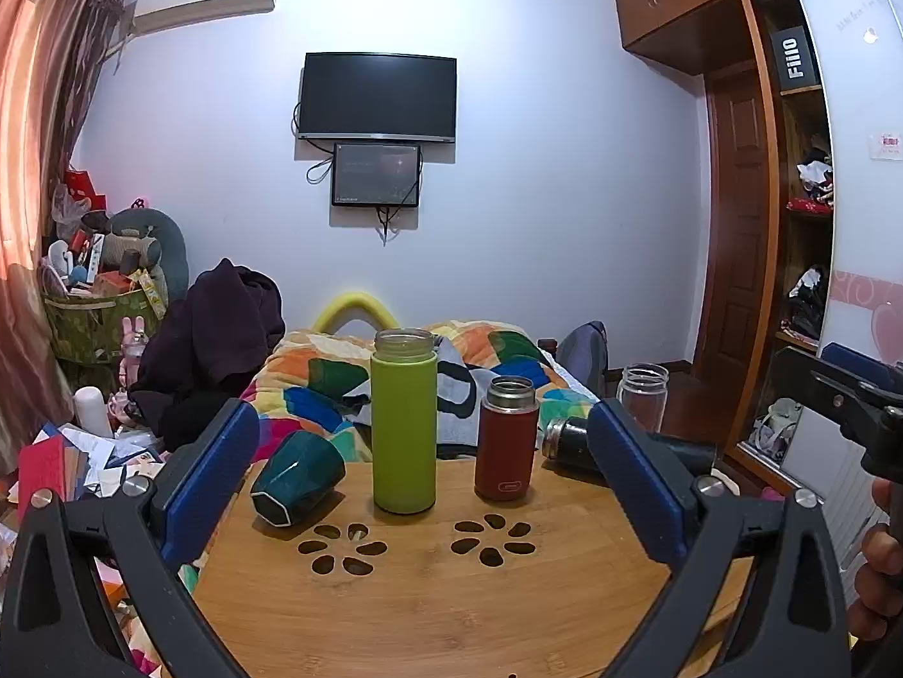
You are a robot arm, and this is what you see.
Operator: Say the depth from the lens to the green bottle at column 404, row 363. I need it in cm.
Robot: Around 33.3 centimeters.
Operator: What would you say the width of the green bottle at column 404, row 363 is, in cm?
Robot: Somewhere near 6.0 centimeters.
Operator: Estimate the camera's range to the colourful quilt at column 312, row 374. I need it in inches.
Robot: Roughly 34.7 inches from the viewpoint.
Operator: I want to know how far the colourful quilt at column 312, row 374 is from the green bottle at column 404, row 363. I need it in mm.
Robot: Around 615 millimeters.
